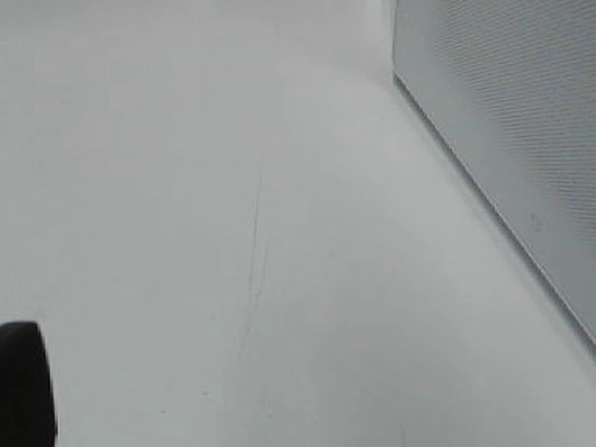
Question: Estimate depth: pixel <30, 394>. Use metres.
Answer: 0.118 metres

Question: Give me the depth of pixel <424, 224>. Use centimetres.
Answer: 45.8 centimetres

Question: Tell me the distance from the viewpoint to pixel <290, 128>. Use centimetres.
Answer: 50.9 centimetres

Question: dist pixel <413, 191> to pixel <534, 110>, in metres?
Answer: 0.110 metres

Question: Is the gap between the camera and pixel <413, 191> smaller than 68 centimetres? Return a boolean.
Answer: True

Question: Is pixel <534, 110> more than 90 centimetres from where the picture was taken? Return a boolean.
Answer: False

